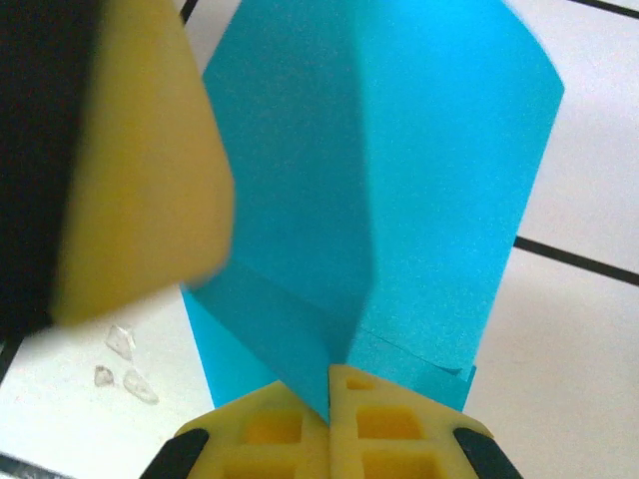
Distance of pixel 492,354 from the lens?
About 0.111m

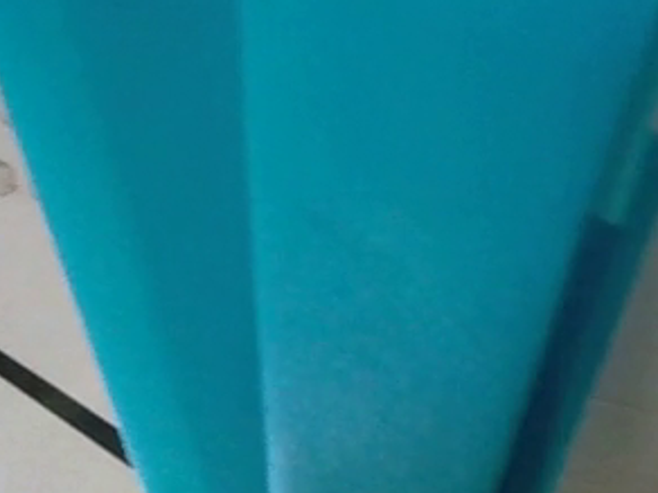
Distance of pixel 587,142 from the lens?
About 0.067m

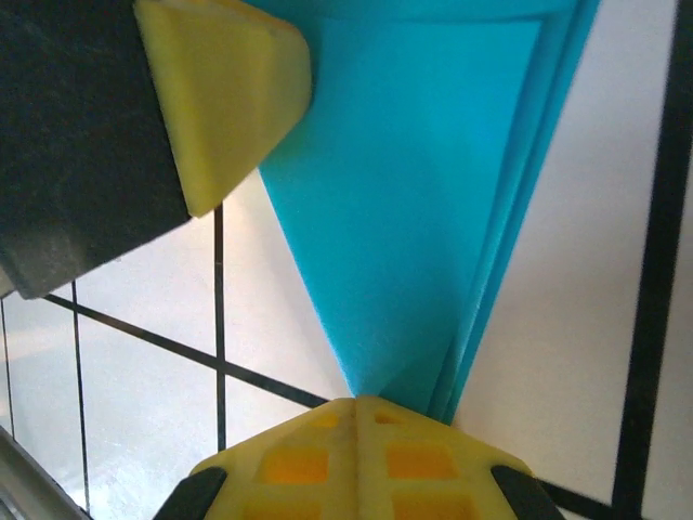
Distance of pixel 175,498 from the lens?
About 0.057m

